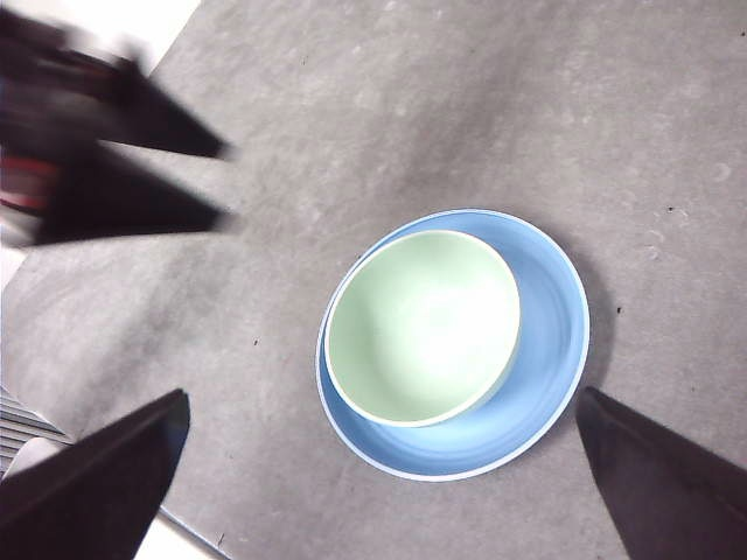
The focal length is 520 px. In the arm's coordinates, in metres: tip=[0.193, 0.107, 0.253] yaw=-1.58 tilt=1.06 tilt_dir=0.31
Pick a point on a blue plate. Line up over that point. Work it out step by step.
Blue plate: at (470, 443)
Where the gripper would land: (586, 544)
Gap right in the image ≈ -0.057 m
Gap up in the image ≈ 0.059 m
Image right, in the arm's axes = (cos(yaw), sin(yaw)) = (cos(-1.58), sin(-1.58)) = (-0.009, -1.000)
Image up, in the arm's axes = (-sin(yaw), cos(yaw)) = (1.000, -0.009)
Move = gap right × image right + gap up × image up = -0.057 × (-0.009, -1.000) + 0.059 × (1.000, -0.009) = (0.060, 0.056) m
New position = tip + move = (0.193, 0.107) + (0.060, 0.056) = (0.253, 0.163) m
Distance to move = √(0.060² + 0.056²) = 0.082 m
Lined up already (within 0.02 m)? 0.082 ≥ 0.02, so no
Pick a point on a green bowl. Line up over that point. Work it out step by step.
Green bowl: at (421, 337)
Where the gripper would land: (586, 544)
Gap right in the image ≈ -0.085 m
Gap up in the image ≈ 0.141 m
Image right, in the arm's axes = (cos(yaw), sin(yaw)) = (cos(-1.58), sin(-1.58)) = (-0.009, -1.000)
Image up, in the arm's axes = (-sin(yaw), cos(yaw)) = (1.000, -0.009)
Move = gap right × image right + gap up × image up = -0.085 × (-0.009, -1.000) + 0.141 × (1.000, -0.009) = (0.142, 0.084) m
New position = tip + move = (0.193, 0.107) + (0.142, 0.084) = (0.335, 0.191) m
Distance to move = √(0.142² + 0.084²) = 0.165 m
Lined up already (within 0.02 m)? 0.165 ≥ 0.02, so no
